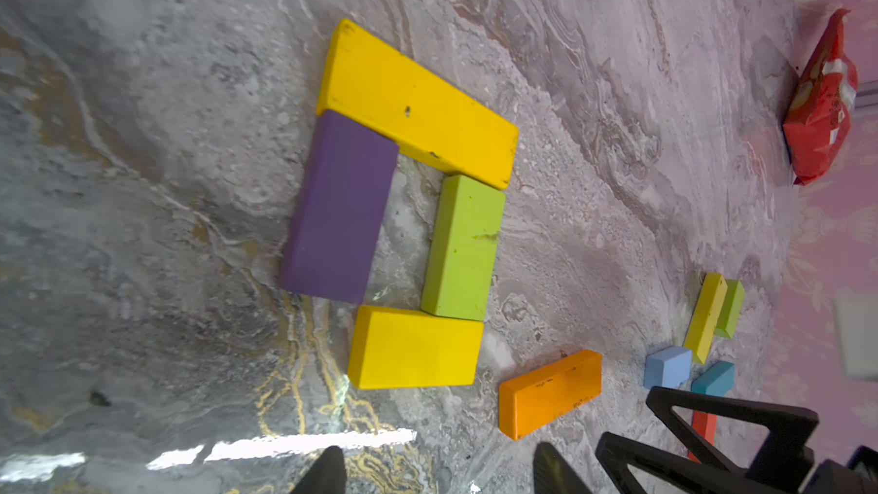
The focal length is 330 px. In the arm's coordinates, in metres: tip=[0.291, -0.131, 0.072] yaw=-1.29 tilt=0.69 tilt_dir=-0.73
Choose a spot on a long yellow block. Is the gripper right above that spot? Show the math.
Long yellow block: pixel (377, 87)
Spot straight below the gripper: (375, 395)
Offset right in the image ≈ 0.003 m
Offset up in the image ≈ 0.112 m
Image right, in the arm's axes = (cos(yaw), sin(yaw)) = (cos(-1.29), sin(-1.29)) = (0.277, -0.961)
Image up, in the arm's axes = (-sin(yaw), cos(yaw)) = (0.961, 0.277)
Move = offset right × image right + offset up × image up = 0.003 × (0.277, -0.961) + 0.112 × (0.961, 0.277) = (0.108, 0.028) m
Goal = tip + move = (0.291, -0.131) + (0.108, 0.028) = (0.399, -0.103) m
Distance to move = √(0.108² + 0.028²) = 0.112 m
Lined up (within 0.02 m)? 0.112 ≥ 0.02, so no
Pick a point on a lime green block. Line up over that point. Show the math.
Lime green block: pixel (461, 261)
Spot straight below the gripper: (375, 395)
Offset right in the image ≈ 0.043 m
Offset up in the image ≈ 0.049 m
Image right, in the arm's axes = (cos(yaw), sin(yaw)) = (cos(-1.29), sin(-1.29)) = (0.277, -0.961)
Image up, in the arm's axes = (-sin(yaw), cos(yaw)) = (0.961, 0.277)
Move = offset right × image right + offset up × image up = 0.043 × (0.277, -0.961) + 0.049 × (0.961, 0.277) = (0.059, -0.028) m
Goal = tip + move = (0.291, -0.131) + (0.059, -0.028) = (0.350, -0.159) m
Distance to move = √(0.059² + (-0.028)²) = 0.065 m
Lined up before moving (within 0.02 m)? 0.065 ≥ 0.02, so no
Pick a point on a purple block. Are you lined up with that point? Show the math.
Purple block: pixel (351, 155)
Spot straight below the gripper: (375, 395)
Offset right in the image ≈ -0.007 m
Offset up in the image ≈ 0.087 m
Image right, in the arm's axes = (cos(yaw), sin(yaw)) = (cos(-1.29), sin(-1.29)) = (0.277, -0.961)
Image up, in the arm's axes = (-sin(yaw), cos(yaw)) = (0.961, 0.277)
Move = offset right × image right + offset up × image up = -0.007 × (0.277, -0.961) + 0.087 × (0.961, 0.277) = (0.082, 0.031) m
Goal = tip + move = (0.291, -0.131) + (0.082, 0.031) = (0.373, -0.100) m
Distance to move = √(0.082² + 0.031²) = 0.088 m
Lined up (within 0.02 m)? 0.088 ≥ 0.02, so no
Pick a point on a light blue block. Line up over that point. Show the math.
Light blue block: pixel (669, 362)
Spot straight below the gripper: (375, 395)
Offset right in the image ≈ 0.279 m
Offset up in the image ≈ -0.048 m (as if seen from straight overhead; perspective puts the point's pixel above the landing spot)
Image right, in the arm's axes = (cos(yaw), sin(yaw)) = (cos(-1.29), sin(-1.29)) = (0.277, -0.961)
Image up, in the arm's axes = (-sin(yaw), cos(yaw)) = (0.961, 0.277)
Move = offset right × image right + offset up × image up = 0.279 × (0.277, -0.961) + (-0.048) × (0.961, 0.277) = (0.031, -0.281) m
Goal = tip + move = (0.291, -0.131) + (0.031, -0.281) = (0.322, -0.412) m
Distance to move = √(0.031² + (-0.281)²) = 0.283 m
Lined up before moving (within 0.02 m)? 0.283 ≥ 0.02, so no
